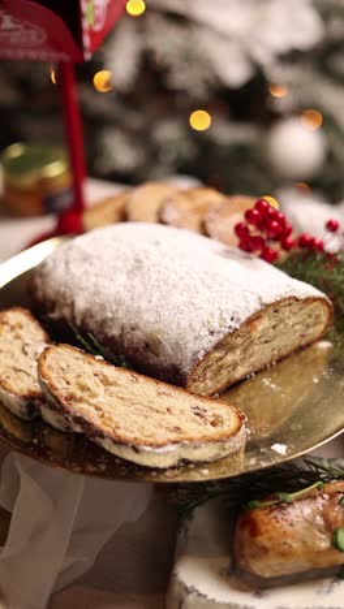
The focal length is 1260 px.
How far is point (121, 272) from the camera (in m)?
0.848
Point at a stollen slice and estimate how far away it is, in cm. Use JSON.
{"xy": [137, 410], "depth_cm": 74.4}
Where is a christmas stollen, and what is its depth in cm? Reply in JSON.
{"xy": [180, 303], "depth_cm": 81.3}
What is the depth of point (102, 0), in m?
0.857
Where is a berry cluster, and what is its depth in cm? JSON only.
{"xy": [265, 232], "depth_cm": 86.8}
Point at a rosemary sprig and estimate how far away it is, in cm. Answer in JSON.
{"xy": [286, 497], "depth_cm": 75.6}
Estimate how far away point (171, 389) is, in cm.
77.2
